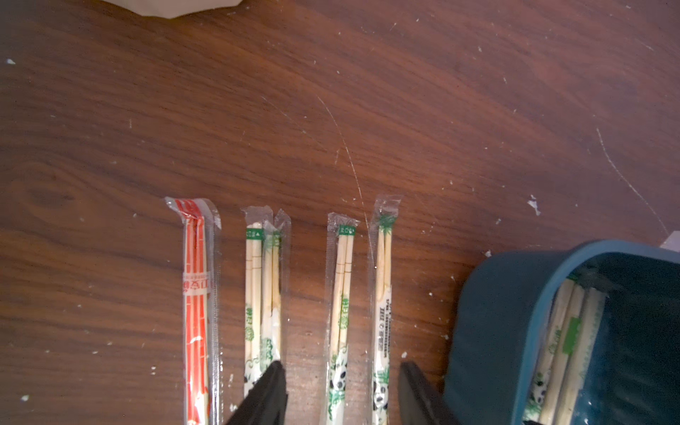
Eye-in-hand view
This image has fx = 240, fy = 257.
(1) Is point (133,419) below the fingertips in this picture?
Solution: yes
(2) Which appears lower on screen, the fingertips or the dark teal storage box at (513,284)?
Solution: the fingertips
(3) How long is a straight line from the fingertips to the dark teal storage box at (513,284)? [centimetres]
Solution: 10.2 cm
